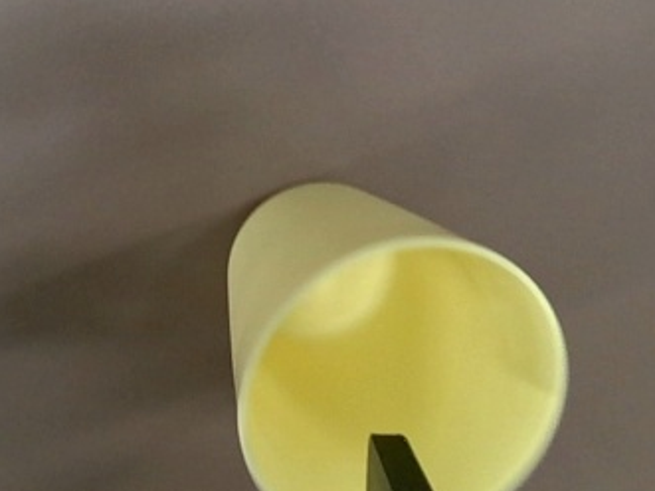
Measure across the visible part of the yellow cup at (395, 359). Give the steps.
Real size ≈ 7.9 cm
Edges: (236, 373), (563, 345)
Apparent size = √((563 − 236)² + (373 − 345)²) = 328 px
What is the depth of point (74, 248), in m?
0.233
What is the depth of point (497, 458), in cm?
19.0
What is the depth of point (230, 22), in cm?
22.1
